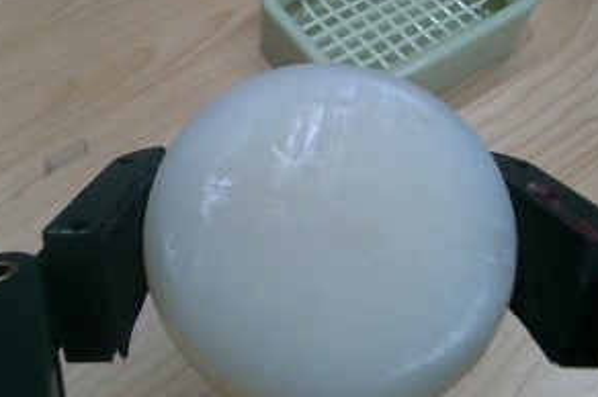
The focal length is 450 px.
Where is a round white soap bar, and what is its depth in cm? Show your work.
Position in the image: (330, 238)
Endpoints: (146, 231), (513, 231)
Size in the image = 513 − 146 = 367 px
Real size ≈ 6.2 cm
Depth = focal length × real size / size in the image = 450 × 6.2 / 367 = 7.6 cm
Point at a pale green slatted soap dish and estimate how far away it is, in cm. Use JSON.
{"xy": [408, 3], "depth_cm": 22.6}
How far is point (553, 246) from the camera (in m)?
0.071
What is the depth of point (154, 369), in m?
0.159
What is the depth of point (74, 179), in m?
0.197
